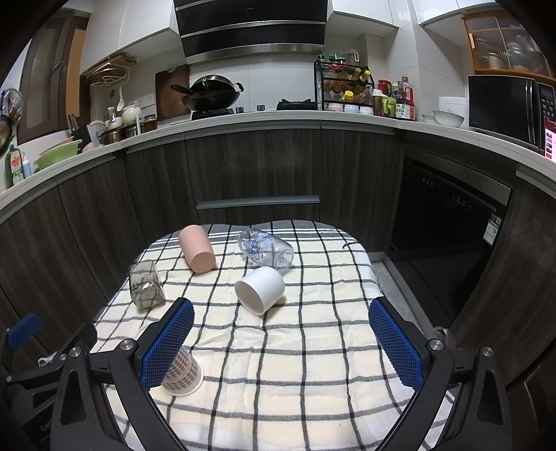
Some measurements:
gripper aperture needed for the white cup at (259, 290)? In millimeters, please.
Around 84 mm, I'd say.
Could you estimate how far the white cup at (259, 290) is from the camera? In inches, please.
The depth is 12.5 in.
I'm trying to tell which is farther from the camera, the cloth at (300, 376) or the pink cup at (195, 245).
The pink cup is further.
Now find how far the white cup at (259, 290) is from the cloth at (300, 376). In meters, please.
It comes to 0.143 m.
